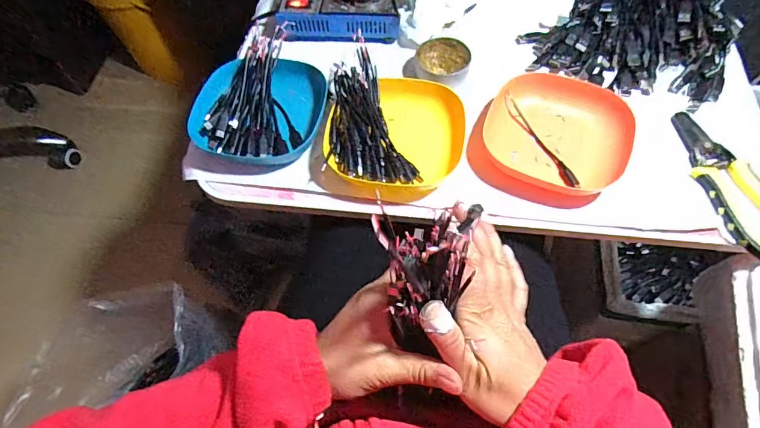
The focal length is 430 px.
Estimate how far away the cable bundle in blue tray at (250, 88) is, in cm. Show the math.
Opposite edges: (256, 26), (256, 156)
Actual size ≈ 14.6 cm
Size in pixels = 156 - 26 = 130 px
Depth = focal length × actual size / size in pixels = 430 × 14.6 / 130 = 48.3 cm
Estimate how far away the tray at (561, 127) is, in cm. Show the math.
Opposite edges: (469, 140), (634, 140)
Actual size ≈ 17.1 cm
Size in pixels = 634 - 469 = 165 px
Depth = focal length × actual size / size in pixels = 430 × 17.1 / 165 = 44.6 cm
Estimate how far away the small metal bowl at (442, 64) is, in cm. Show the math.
Opposite edges: (413, 61), (471, 61)
Actual size ≈ 6.7 cm
Size in pixels = 471 - 413 = 58 px
Depth = focal length × actual size / size in pixels = 430 × 6.7 / 58 = 49.7 cm
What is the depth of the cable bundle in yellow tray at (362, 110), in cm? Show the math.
Opposite edges: (358, 32), (421, 181)
Actual size ≈ 17.3 cm
Size in pixels = √((421 - 358)² + (181 - 32)²) = 162 px
Depth = focal length × actual size / size in pixels = 430 × 17.3 / 162 = 45.9 cm
